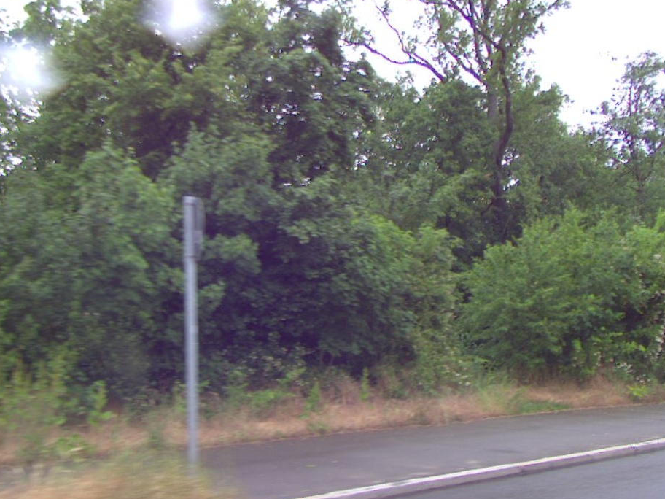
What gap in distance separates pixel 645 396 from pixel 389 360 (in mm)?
7260

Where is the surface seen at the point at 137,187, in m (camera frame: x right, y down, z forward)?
(-3.21, -0.99, 11.64)

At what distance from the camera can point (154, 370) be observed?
1454 centimetres

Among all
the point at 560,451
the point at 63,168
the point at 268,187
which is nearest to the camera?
the point at 560,451

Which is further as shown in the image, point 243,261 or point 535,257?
point 535,257

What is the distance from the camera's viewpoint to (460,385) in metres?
17.2

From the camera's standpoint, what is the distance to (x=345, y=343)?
50.4 feet

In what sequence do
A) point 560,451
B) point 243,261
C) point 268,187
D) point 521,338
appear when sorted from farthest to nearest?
point 521,338, point 268,187, point 243,261, point 560,451

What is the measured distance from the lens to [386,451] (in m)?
9.59

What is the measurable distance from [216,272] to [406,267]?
5753 mm

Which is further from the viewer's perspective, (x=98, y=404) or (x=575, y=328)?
(x=575, y=328)

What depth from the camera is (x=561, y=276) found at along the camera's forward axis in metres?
18.8

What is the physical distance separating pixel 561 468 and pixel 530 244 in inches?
427

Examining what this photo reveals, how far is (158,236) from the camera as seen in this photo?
12.7 meters

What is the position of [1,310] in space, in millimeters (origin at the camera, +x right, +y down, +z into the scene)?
(-6107, 1051, 12559)

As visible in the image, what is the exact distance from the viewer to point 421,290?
17293 mm

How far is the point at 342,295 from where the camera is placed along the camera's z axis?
1439 cm

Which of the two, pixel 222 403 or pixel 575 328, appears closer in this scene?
pixel 222 403

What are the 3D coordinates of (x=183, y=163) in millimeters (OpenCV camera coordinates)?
(-2688, -1477, 12877)

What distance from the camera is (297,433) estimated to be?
39.6 ft

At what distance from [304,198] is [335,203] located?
89.6 inches

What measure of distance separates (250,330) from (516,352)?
24.7 feet

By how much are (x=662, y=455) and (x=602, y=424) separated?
2.67 m
